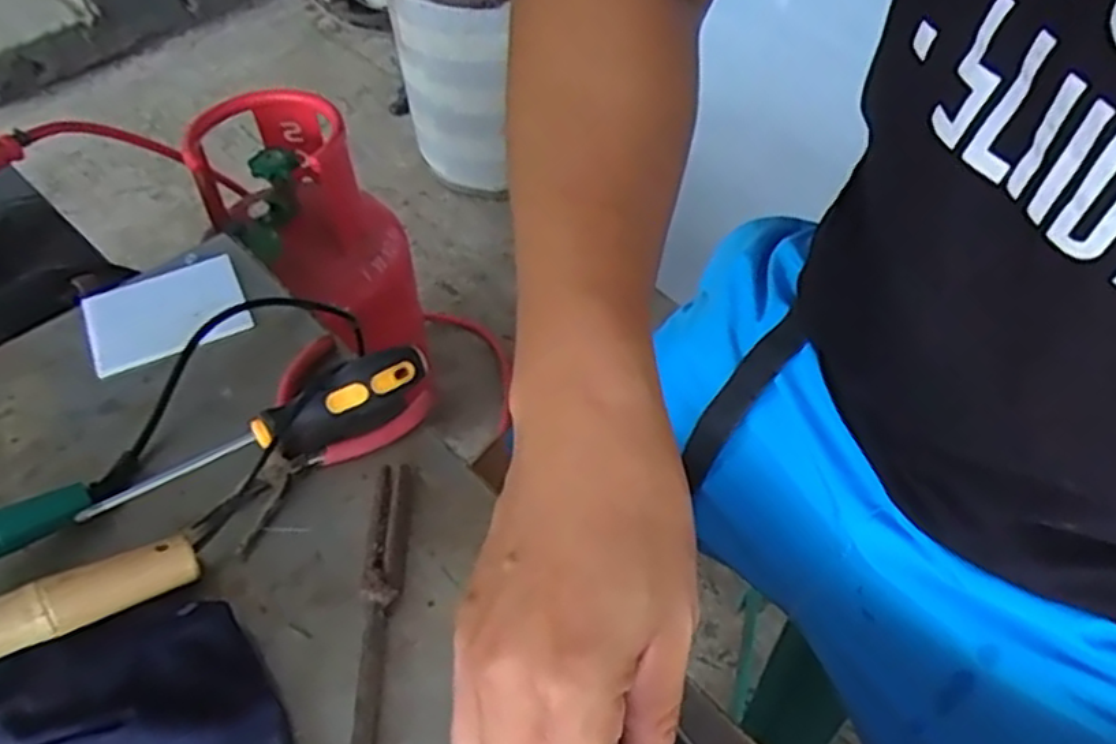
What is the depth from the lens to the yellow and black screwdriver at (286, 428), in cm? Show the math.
Opposite edges: (76, 522), (425, 363)
Actual size parallel to the image plane ≈ 22.9 cm
Size in the image = sqrt((425 - 76)^2 + (522 - 363)^2) = 384 px
Focal length ≈ 850 px
Depth = focal length * actual size / size in the image = 850 * 22.9 / 384 = 50.7 cm
